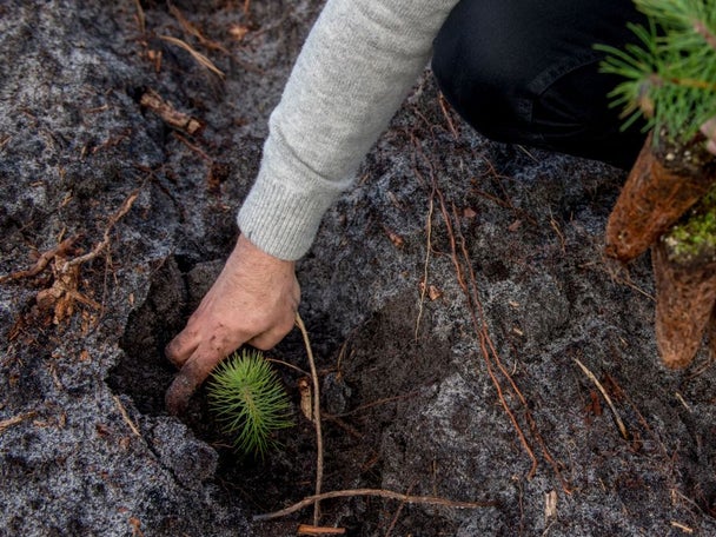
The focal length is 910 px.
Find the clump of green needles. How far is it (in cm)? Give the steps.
Location: (249, 402)
Endpoints: (234, 353), (263, 457)
Span in the image = √((263 - 234)² + (457 - 353)²) = 108 px
Physical span ≈ 9.7 cm
Distance from the camera = focal length · physical span / span in the image = 910 · 9.7 / 108 = 81.7 cm
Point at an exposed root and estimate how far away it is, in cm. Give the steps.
Location: (370, 494)
Endpoints: (252, 517), (492, 503)
Span in the image = √((492 - 252)² + (517 - 503)²) = 240 px
Physical span ≈ 20.6 cm
Distance from the camera = focal length · physical span / span in the image = 910 · 20.6 / 240 = 78.1 cm
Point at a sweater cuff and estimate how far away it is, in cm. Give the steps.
Location: (285, 216)
Endpoints: (242, 232), (351, 181)
Span in the image = √((351 - 242)² + (232 - 181)²) = 120 px
Physical span ≈ 9.9 cm
Distance from the camera = focal length · physical span / span in the image = 910 · 9.9 / 120 = 75.1 cm
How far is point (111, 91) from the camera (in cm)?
95.0
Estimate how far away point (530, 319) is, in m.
0.876
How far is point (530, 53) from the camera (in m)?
0.783
